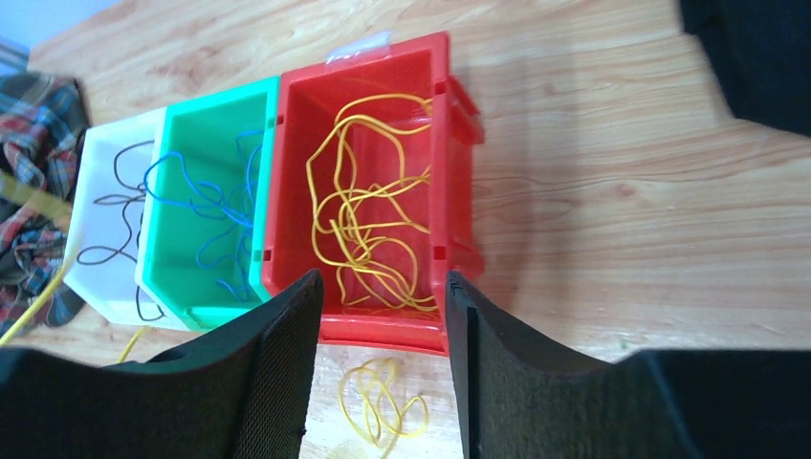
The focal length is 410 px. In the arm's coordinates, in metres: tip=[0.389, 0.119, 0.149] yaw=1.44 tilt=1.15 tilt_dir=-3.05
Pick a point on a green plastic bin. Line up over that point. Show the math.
Green plastic bin: at (207, 120)
Going straight down, the gripper lands at: (486, 299)
Offset right in the picture ≈ -0.197 m
Offset up in the picture ≈ 0.141 m
Picture right, in the arm's axes = (cos(yaw), sin(yaw)) = (cos(1.44), sin(1.44)) = (0.130, 0.991)
Picture up, in the arm's axes = (-sin(yaw), cos(yaw)) = (-0.991, 0.130)
Move = offset right × picture right + offset up × picture up = -0.197 × (0.130, 0.991) + 0.141 × (-0.991, 0.130) = (-0.165, -0.177) m
Goal = tip + move = (0.389, 0.119) + (-0.165, -0.177) = (0.224, -0.058) m
Length of the move = √((-0.165)² + (-0.177)²) = 0.242 m
Already lined up (within 0.02 m)? 0.242 ≥ 0.02, so no
